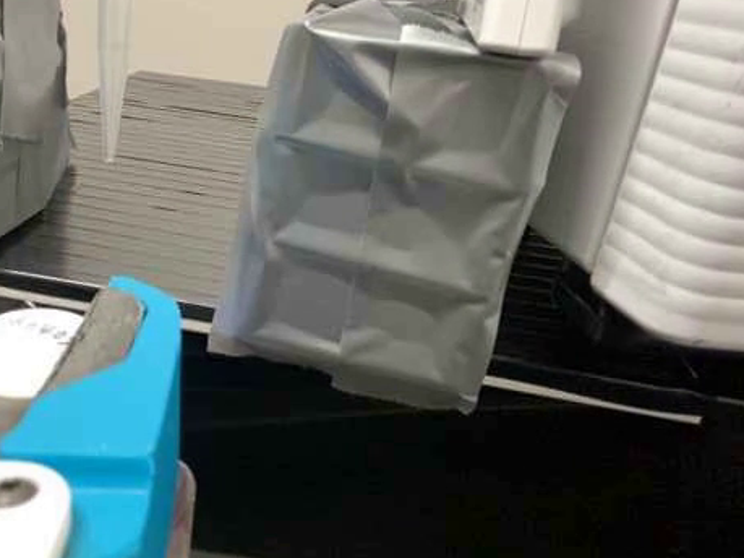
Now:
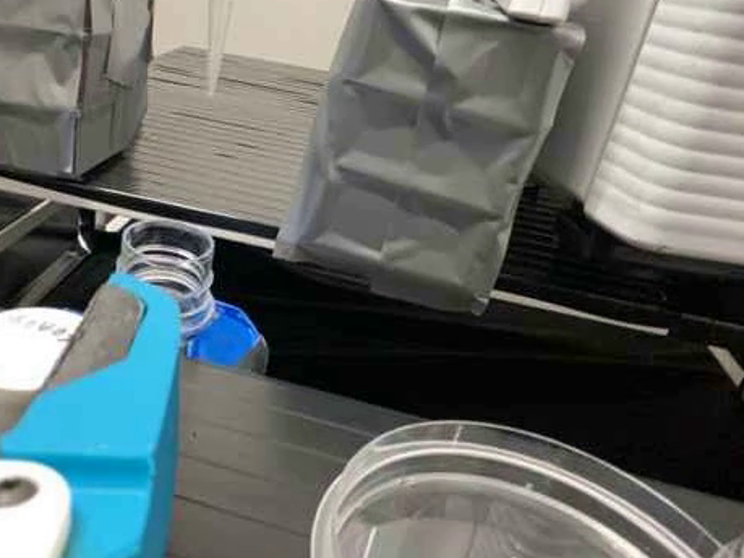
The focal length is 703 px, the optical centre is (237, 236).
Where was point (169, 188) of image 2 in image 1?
[89, 262]
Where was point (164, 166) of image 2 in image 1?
[89, 230]
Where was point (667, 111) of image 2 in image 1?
[695, 165]
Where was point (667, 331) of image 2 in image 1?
[700, 419]
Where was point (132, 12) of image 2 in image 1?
[32, 51]
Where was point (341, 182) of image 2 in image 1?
[283, 261]
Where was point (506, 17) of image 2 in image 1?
[477, 49]
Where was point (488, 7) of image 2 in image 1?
[454, 35]
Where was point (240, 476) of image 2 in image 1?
out of view
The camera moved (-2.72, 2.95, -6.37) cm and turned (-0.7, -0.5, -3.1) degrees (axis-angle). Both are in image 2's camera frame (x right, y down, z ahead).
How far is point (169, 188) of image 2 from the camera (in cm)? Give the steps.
Match in image 1: (89, 262)
Lens distortion: small
With the camera's turn undone = (89, 262) rotated by (0.7, 0.5, 3.1) degrees = (94, 246)
Disparity in x = 94 - 169 = -75 px
Pixels from centre = 94 - 237 = -143 px
Depth = (focal length * move right - pixels from centre * move ahead) / disparity = (703 * (-2.72) - (-143) * (-6.37)) / (-75) = (-1912.16 - 910.91) / (-75) = -2823.07 / (-75) = 37.6 cm
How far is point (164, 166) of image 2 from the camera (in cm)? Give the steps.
Match in image 1: (89, 230)
Lens distortion: small
With the camera's turn undone = (89, 230) rotated by (0.7, 0.5, 3.1) degrees = (96, 214)
Disparity in x = 96 - 164 = -68 px
Pixels from centre = 96 - 237 = -141 px
Depth = (focal length * move right - pixels from centre * move ahead) / disparity = (703 * (-2.72) - (-141) * (-6.37)) / (-68) = (-1912.16 - 898.17) / (-68) = -2810.33 / (-68) = 41.3 cm
